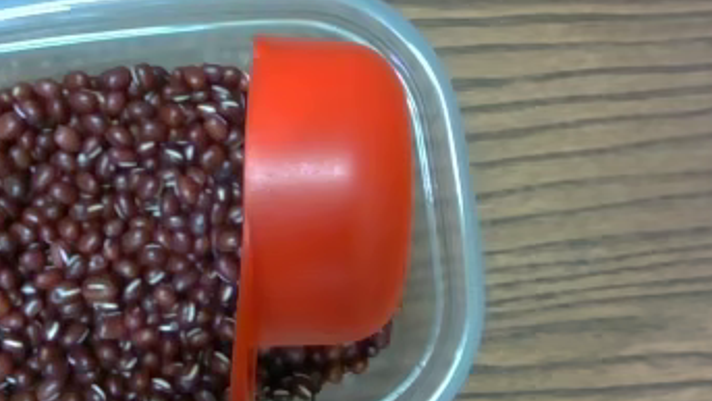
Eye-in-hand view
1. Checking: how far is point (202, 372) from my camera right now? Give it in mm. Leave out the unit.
172
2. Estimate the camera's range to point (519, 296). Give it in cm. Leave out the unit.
23.6
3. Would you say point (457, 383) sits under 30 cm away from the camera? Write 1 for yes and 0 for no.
1
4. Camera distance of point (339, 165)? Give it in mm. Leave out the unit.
106
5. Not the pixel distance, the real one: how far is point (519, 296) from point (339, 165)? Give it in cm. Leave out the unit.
14.7
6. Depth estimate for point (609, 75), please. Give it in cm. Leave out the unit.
24.9
